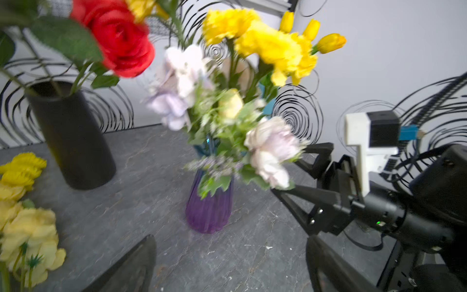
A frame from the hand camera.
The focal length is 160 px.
On which side of the gripper's jaws does the yellow tulip bud located at [333, 41] appear in the photo, left or right?
A. right B. left
Answer: A
Horizontal position check: is the black vase located at [78, 147] right or left of the large yellow carnation located at [263, 41] in the image?
A. right B. left
Answer: B
Seen from the camera, does the large yellow carnation located at [263, 41] appear closer or farther than the black vase located at [78, 147]?
A. farther B. closer
Answer: B
The yellow tulip bud located at [333, 41] is the target. Does the large yellow carnation located at [263, 41] need to go farther from the camera or closer to it to reach it? Select one.
A. farther B. closer
Answer: A
As seen in the frame, should the large yellow carnation located at [263, 41] be carried up or down to reach the black vase located at [78, 147]?
A. up B. down
Answer: B
Which direction on screen, down or up, brings the black vase located at [78, 147] to the yellow tulip bud located at [333, 41]?
A. up B. down
Answer: A
